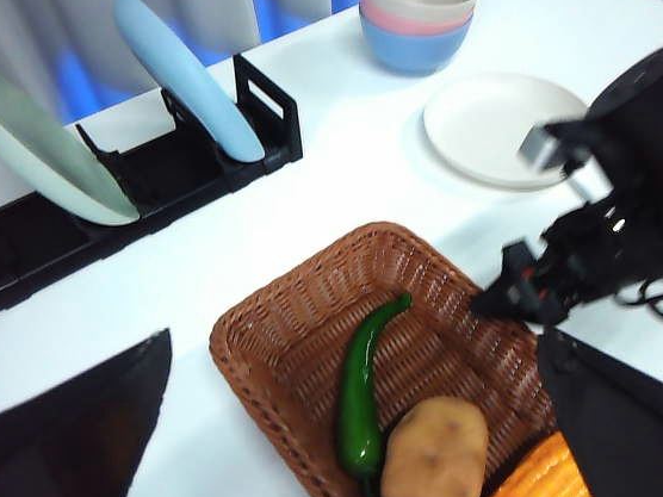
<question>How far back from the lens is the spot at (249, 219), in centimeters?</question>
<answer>The camera is 57.8 centimeters from the spot at (249, 219).</answer>
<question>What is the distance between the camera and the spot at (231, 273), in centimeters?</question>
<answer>Maybe 53.5 centimeters.</answer>
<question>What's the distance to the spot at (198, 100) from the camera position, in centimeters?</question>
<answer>The spot at (198, 100) sits about 47.8 centimeters away.</answer>
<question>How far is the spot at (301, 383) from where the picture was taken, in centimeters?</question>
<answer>44.6 centimeters, roughly.</answer>
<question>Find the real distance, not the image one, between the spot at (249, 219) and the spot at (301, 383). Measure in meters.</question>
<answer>I get 0.202 meters.</answer>
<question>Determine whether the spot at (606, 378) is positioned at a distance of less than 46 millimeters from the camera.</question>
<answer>nope</answer>
